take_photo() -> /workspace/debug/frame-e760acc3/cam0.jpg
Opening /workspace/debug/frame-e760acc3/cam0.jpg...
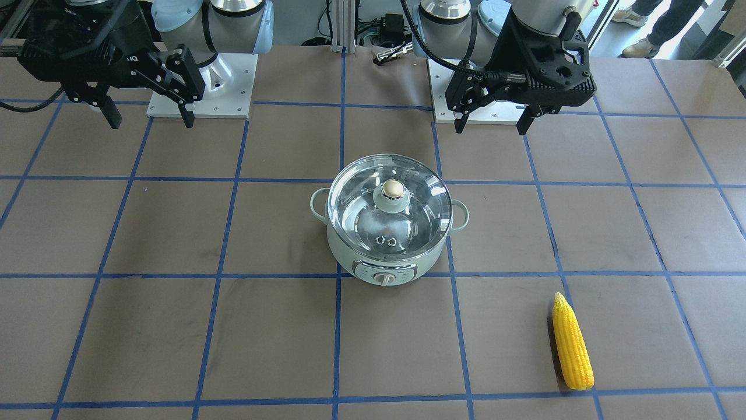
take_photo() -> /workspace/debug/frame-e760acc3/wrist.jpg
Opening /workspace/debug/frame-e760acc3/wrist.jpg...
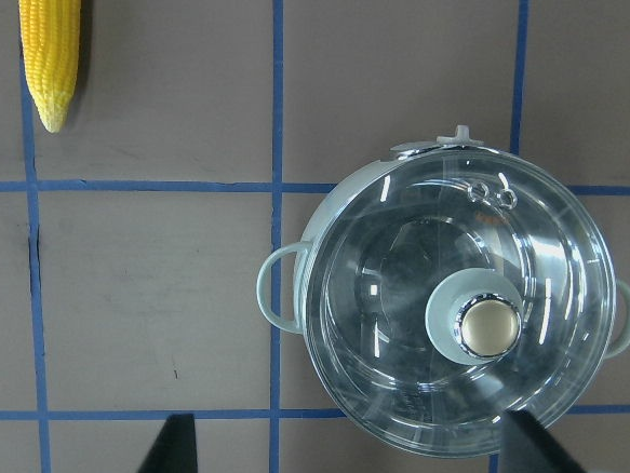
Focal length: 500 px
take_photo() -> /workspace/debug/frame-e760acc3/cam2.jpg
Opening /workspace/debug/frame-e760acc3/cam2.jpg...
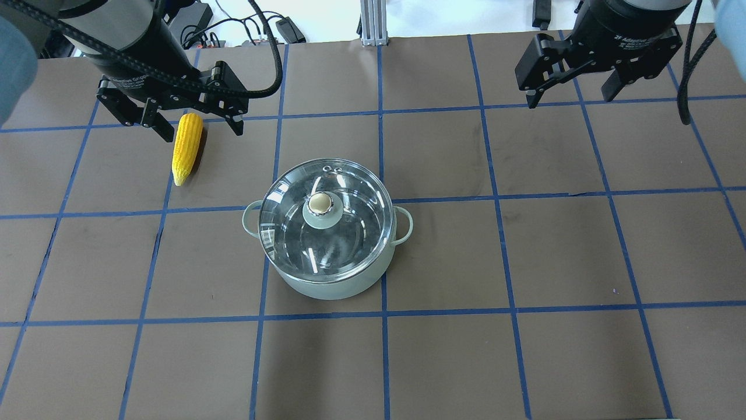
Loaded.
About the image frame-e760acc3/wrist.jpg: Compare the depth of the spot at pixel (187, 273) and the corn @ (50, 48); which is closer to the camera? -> The corn @ (50, 48).
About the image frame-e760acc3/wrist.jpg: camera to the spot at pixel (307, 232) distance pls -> About 44.3 cm.
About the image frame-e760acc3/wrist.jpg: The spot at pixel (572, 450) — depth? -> About 55.1 cm.
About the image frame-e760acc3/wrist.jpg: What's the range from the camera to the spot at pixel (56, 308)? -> About 50.1 cm.
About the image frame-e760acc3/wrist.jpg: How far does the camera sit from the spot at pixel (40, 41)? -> About 43.4 cm.
